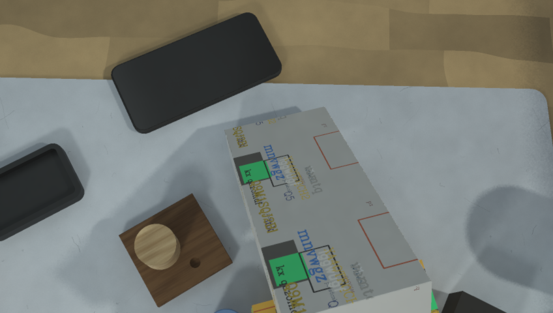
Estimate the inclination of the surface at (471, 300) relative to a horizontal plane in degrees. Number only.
0
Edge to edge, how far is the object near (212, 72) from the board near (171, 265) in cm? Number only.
7.4
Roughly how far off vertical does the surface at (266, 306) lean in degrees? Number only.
90
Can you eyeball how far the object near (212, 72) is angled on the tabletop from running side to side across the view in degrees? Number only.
26
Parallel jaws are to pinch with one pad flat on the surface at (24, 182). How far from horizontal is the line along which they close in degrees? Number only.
90
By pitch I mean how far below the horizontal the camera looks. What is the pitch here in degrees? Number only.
73
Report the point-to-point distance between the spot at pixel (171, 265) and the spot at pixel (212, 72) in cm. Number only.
19.1
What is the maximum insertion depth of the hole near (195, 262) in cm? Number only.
0.4
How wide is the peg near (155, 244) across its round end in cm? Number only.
3.5
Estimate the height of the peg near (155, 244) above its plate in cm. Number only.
3.3
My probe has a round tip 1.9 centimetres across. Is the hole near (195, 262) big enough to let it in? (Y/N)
N.
